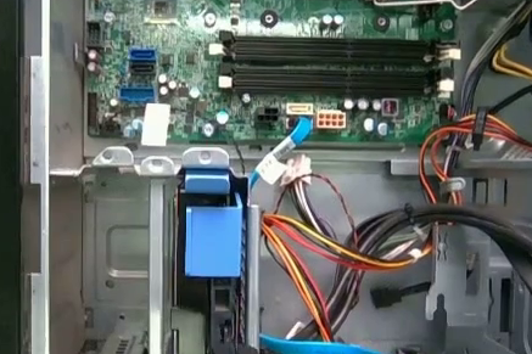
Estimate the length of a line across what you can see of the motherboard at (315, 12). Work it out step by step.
Actual span ≈ 24.3 cm
Edge pixels: (88, 12), (454, 12)
Span in pixels = 454 - 88 = 366 px
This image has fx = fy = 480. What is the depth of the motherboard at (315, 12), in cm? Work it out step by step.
Depth = focal length * actual span / span in pixels = 480 * 24.3 / 366 = 31.9 cm
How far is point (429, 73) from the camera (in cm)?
31.3
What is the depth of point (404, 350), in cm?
33.9
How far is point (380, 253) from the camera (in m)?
0.315
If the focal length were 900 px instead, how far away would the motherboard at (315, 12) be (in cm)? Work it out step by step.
Depth = focal length * actual span / span in pixels = 900 * 24.3 / 366 = 59.8 cm
